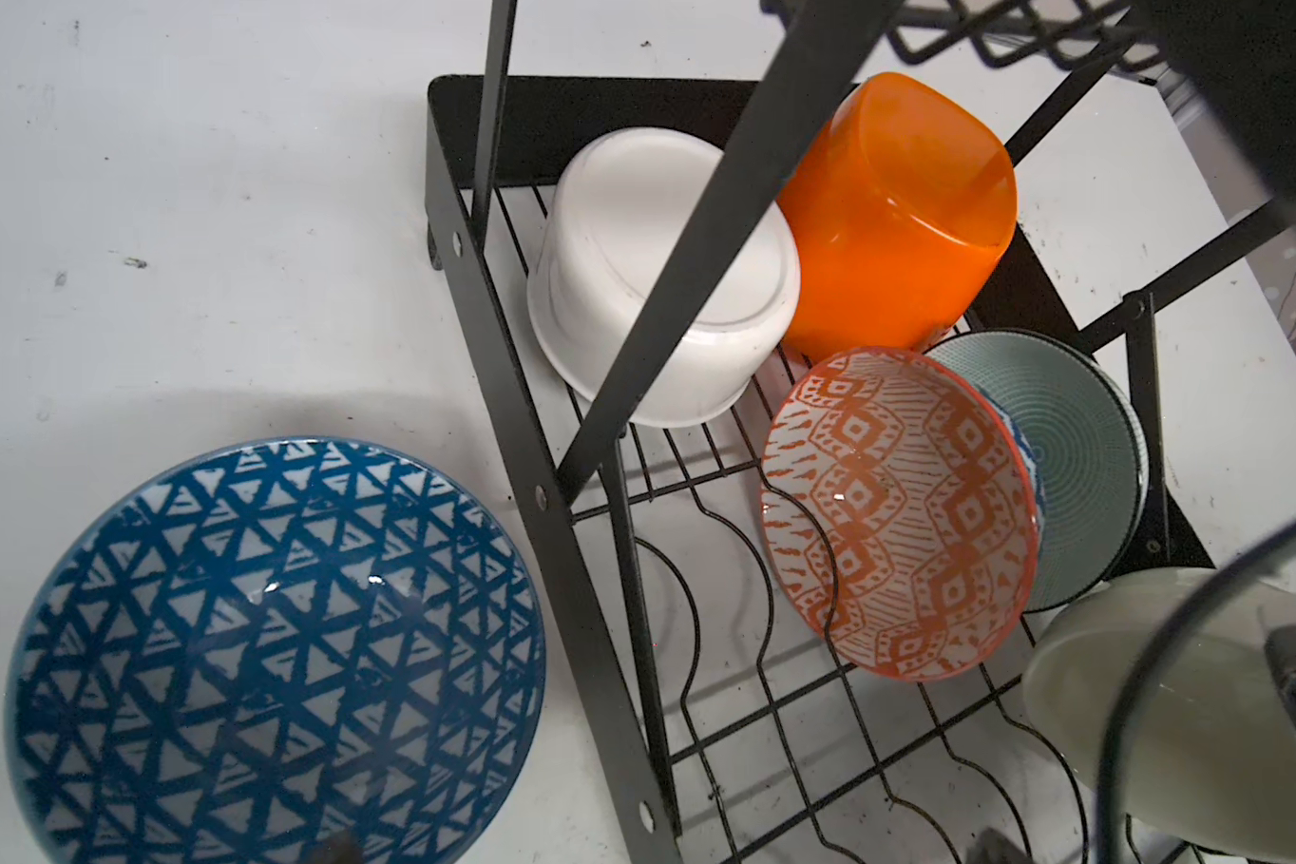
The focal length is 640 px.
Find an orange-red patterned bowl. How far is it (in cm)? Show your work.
Pixel: (896, 489)
Opposite edges: (761, 514), (1037, 514)
Apparent span = 1037 - 761 = 276 px
Physical span ~ 10.9 cm
Distance from the camera = focal length * physical span / apparent span = 640 * 10.9 / 276 = 25.3 cm
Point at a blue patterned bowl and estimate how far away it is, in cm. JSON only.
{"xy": [281, 656], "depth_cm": 20.1}
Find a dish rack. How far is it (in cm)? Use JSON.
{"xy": [808, 786], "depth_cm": 26.5}
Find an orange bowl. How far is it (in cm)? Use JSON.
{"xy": [896, 201], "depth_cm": 25.6}
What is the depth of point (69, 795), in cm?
13.6
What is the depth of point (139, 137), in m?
0.265
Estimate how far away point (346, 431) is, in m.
0.253
